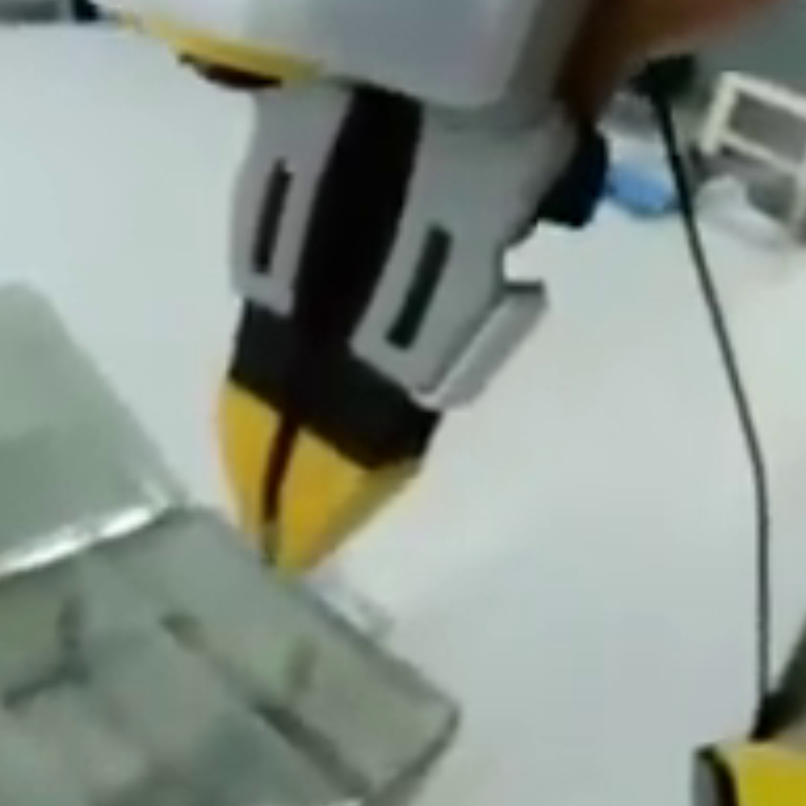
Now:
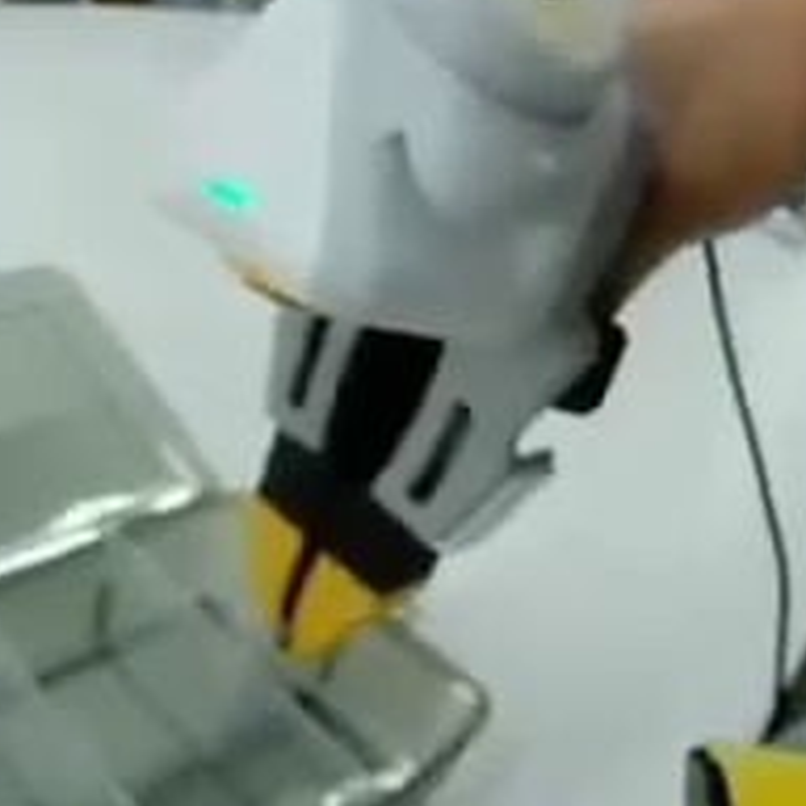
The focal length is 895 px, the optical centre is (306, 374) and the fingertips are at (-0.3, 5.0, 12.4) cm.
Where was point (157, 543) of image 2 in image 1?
[125, 560]
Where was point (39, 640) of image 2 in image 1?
[6, 659]
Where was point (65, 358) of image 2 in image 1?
[35, 377]
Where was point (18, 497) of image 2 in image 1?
out of view
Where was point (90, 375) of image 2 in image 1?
[60, 394]
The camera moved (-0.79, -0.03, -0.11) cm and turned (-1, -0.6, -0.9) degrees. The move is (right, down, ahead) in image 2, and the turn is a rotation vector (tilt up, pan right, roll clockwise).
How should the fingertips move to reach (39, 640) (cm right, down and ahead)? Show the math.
Same point in image 1: (6, 659)
Lens distortion: too large to triangulate
Depth ~ 26.0 cm
Right of the camera ~ -8.3 cm
Down from the camera ~ 8.2 cm
From the fingertips = (right, down, depth) - fingertips = (-8.3, 8.2, 26.0) - (-0.3, 5.0, 12.4) = (-8.0, 3.2, 13.6) cm
Between the fingers? no
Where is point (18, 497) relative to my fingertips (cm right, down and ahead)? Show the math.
Same point in image 1: out of view, so can't triangulate
Depth ~ 27.7 cm
Right of the camera ~ -9.3 cm
Down from the camera ~ 4.0 cm
From the fingertips = (right, down, depth) - fingertips = (-9.3, 4.0, 27.7) - (-0.3, 5.0, 12.4) = (-9.0, -1.0, 15.3) cm
Between the fingers? no
